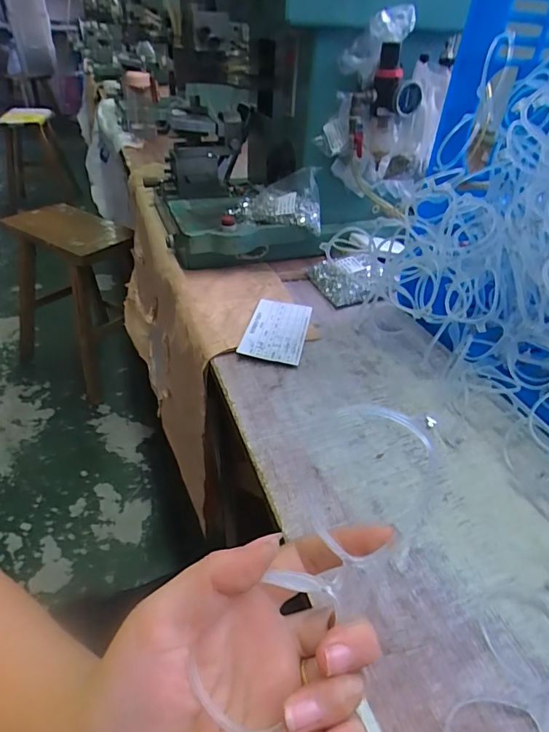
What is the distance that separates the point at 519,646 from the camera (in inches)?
12.04

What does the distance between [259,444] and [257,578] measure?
265 millimetres

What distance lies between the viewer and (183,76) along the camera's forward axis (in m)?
0.773

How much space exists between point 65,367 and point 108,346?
20.6 centimetres

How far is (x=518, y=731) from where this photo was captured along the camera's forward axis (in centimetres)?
26.9

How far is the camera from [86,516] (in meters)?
1.201

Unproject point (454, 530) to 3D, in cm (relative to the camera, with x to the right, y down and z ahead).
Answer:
(14.6, 13.3, 37.4)

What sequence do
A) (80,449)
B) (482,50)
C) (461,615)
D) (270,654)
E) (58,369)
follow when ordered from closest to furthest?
(270,654)
(461,615)
(482,50)
(80,449)
(58,369)

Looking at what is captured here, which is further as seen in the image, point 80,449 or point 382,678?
point 80,449

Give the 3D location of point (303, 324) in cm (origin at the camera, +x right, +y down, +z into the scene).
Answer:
(3.8, -5.4, 60.6)

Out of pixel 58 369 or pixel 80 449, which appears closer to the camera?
pixel 80 449

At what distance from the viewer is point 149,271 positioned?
0.985 meters

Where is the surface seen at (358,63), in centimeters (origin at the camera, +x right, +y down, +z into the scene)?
(11.5, -41.3, 63.1)

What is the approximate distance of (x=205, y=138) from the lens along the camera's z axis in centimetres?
81.5

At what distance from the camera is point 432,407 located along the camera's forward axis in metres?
0.491

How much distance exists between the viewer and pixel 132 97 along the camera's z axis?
1.393 m

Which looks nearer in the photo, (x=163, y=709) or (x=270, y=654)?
(x=163, y=709)

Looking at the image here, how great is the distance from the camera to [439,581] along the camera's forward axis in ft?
1.112

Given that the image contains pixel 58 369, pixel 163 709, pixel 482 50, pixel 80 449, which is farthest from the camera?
pixel 58 369

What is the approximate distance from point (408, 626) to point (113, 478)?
1149 mm

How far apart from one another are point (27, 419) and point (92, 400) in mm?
198

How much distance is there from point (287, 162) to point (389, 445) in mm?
506

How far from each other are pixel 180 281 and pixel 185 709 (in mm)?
581
